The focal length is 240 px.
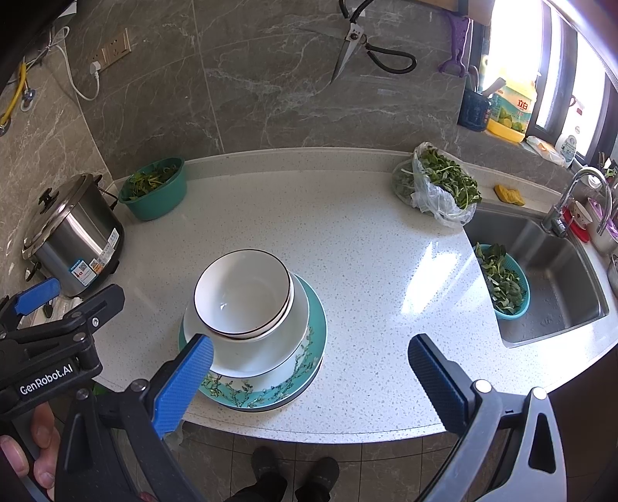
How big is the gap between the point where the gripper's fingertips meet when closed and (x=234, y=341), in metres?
0.13

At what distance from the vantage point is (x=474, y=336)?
300mm

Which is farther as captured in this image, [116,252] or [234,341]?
[116,252]

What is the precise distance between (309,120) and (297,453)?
1.14 metres

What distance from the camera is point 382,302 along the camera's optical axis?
1.157 feet

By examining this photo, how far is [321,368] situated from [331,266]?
0.17 m

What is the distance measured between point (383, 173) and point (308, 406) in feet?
1.77

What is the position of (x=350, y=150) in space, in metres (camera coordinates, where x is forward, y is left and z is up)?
(0.519, -0.098, 0.281)

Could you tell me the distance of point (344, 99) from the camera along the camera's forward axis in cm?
43.6

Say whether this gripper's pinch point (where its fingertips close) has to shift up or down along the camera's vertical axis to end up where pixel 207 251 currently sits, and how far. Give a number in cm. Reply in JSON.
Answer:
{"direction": "up", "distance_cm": 6.4}

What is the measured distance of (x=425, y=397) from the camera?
0.26 metres

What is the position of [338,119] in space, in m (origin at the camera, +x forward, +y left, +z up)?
(0.479, -0.069, 0.346)

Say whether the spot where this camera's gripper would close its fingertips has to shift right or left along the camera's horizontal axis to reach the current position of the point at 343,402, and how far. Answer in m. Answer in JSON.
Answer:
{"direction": "right", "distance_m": 0.043}

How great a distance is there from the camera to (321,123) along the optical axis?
19.29 inches

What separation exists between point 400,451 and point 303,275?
91.8 cm

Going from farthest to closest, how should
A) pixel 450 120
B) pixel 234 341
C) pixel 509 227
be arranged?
pixel 509 227 > pixel 450 120 > pixel 234 341

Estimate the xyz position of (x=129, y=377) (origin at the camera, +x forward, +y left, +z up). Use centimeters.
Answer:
(28.4, 30.8, -19.0)

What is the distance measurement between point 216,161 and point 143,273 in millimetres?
333

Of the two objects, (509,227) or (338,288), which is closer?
(338,288)

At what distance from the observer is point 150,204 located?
44.5 centimetres

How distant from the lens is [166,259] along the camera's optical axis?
42.8 centimetres

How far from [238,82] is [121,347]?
0.60 m

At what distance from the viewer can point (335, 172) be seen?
1.817 feet

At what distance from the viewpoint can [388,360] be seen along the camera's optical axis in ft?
0.98

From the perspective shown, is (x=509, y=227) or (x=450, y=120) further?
(x=509, y=227)

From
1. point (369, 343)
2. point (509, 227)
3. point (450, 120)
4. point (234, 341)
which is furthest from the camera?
point (509, 227)

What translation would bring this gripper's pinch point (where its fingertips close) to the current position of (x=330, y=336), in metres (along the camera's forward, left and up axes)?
(0.199, -0.028, -0.064)
